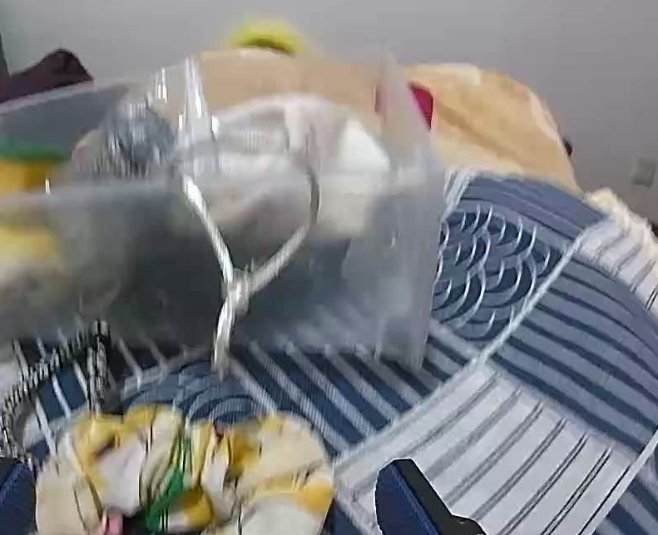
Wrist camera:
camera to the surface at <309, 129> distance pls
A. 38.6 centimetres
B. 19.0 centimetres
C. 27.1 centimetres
B
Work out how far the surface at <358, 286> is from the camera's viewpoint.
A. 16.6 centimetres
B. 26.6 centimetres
A
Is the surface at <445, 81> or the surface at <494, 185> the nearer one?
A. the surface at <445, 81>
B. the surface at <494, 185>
B
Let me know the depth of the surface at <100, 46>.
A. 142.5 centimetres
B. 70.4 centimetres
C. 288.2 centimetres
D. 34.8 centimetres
A
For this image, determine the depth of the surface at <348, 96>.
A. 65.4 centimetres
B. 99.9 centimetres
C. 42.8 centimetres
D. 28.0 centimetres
D
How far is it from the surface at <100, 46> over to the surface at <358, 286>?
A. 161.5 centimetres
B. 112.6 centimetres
A
